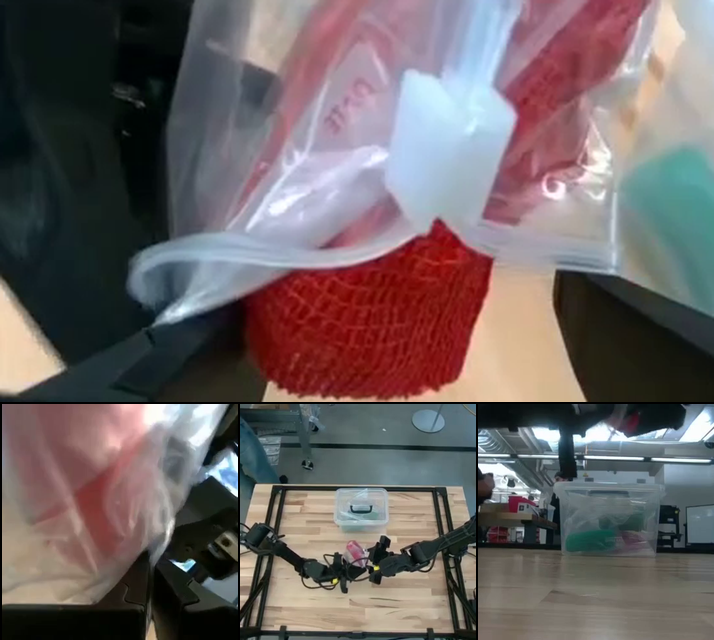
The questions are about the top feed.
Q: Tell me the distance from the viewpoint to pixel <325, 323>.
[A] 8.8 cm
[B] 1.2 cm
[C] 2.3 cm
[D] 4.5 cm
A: A
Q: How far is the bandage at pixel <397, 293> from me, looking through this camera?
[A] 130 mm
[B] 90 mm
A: B
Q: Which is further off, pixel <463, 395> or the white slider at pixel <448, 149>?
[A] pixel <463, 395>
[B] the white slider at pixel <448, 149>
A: A
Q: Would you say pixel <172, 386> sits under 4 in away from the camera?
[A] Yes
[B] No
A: A
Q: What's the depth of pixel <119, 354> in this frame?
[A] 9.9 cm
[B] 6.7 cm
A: B
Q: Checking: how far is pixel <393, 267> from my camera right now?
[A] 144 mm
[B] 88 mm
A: B
